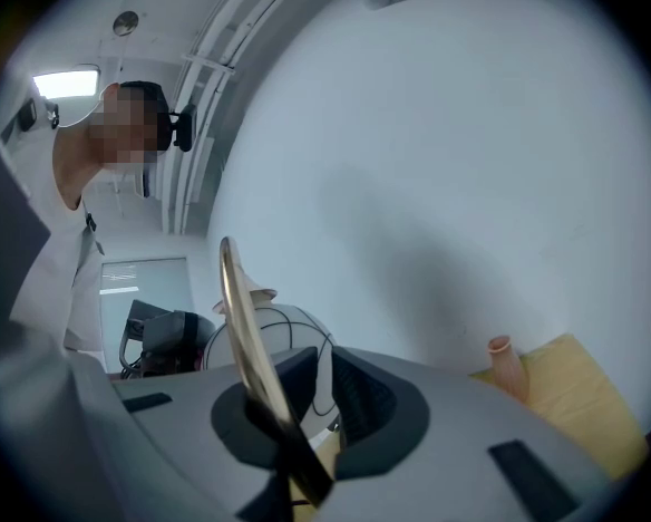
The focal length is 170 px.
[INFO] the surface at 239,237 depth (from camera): 1.13 metres
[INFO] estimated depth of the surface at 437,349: 0.34 metres
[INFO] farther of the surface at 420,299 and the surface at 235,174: The surface at 235,174
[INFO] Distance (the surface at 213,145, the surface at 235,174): 0.66 metres
